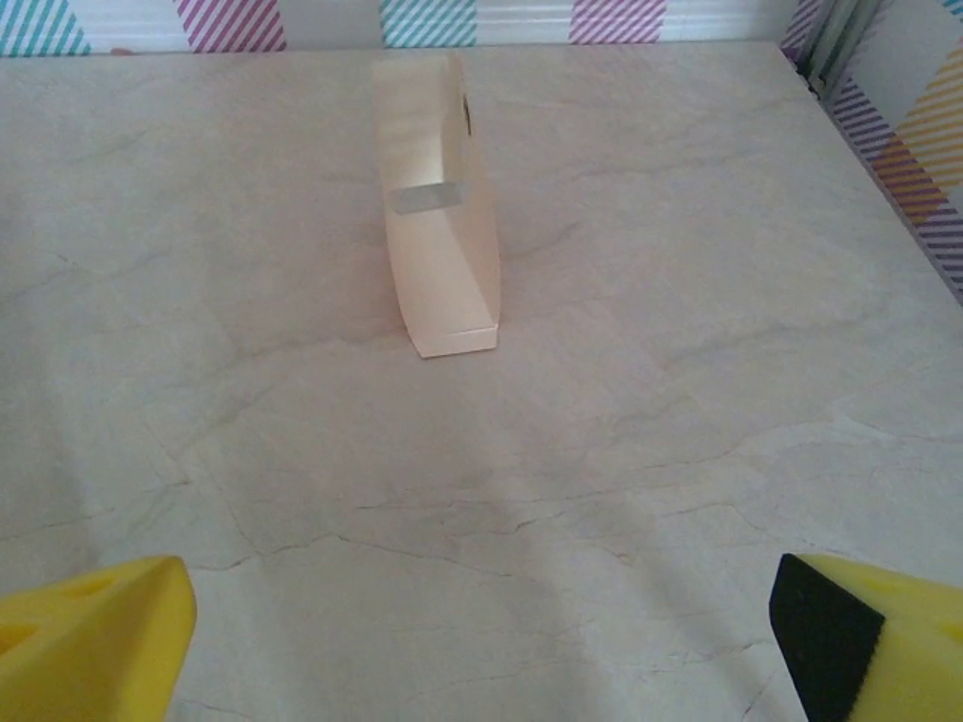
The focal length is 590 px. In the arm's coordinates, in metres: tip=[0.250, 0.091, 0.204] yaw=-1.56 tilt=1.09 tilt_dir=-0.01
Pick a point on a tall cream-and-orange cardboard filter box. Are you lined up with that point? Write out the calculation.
Tall cream-and-orange cardboard filter box: pixel (441, 226)
Spot straight below the gripper: (470, 717)
Error right in the picture ≈ -0.015 m
Error up in the picture ≈ 0.218 m
Picture right, in the arm's axes = (cos(yaw), sin(yaw)) = (cos(-1.56), sin(-1.56)) = (0.011, -1.000)
Picture up, in the arm's axes = (-sin(yaw), cos(yaw)) = (1.000, 0.011)
Move = error right · picture right + error up · picture up = -0.015 · (0.011, -1.000) + 0.218 · (1.000, 0.011) = (0.218, 0.017) m
Goal = tip + move = (0.250, 0.091) + (0.218, 0.017) = (0.468, 0.108) m
Distance to move = √(0.218² + 0.017²) = 0.219 m
Lined up (within 0.02 m)? 0.219 ≥ 0.02, so no
